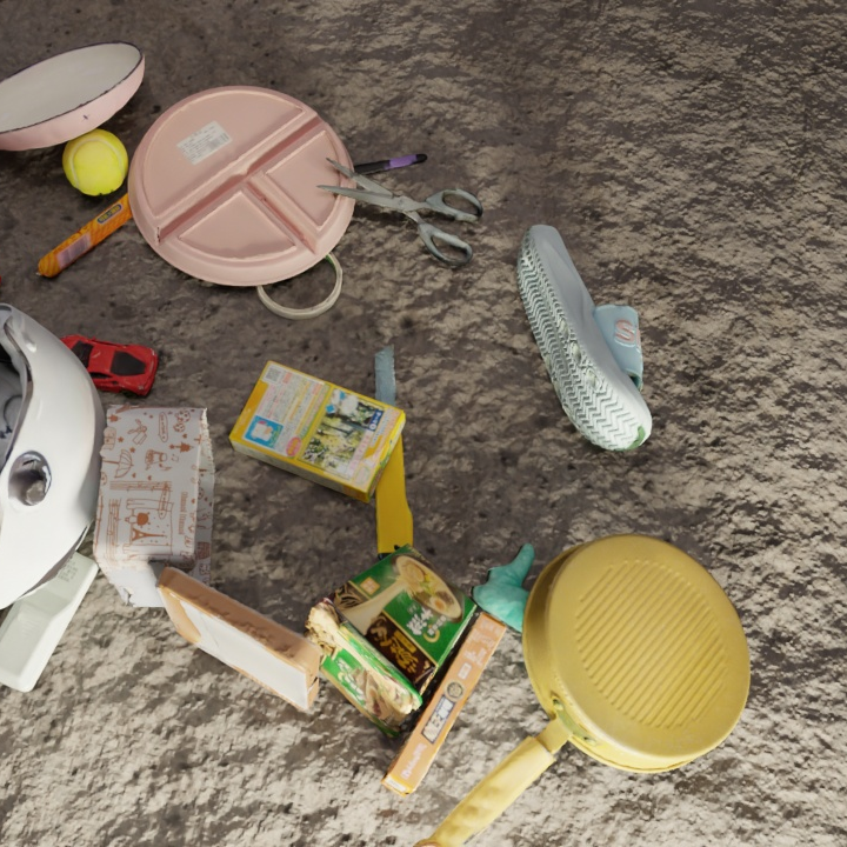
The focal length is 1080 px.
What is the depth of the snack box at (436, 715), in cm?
88.4
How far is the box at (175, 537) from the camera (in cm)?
86.9
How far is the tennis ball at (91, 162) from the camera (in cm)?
107.9
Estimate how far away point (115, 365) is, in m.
1.000
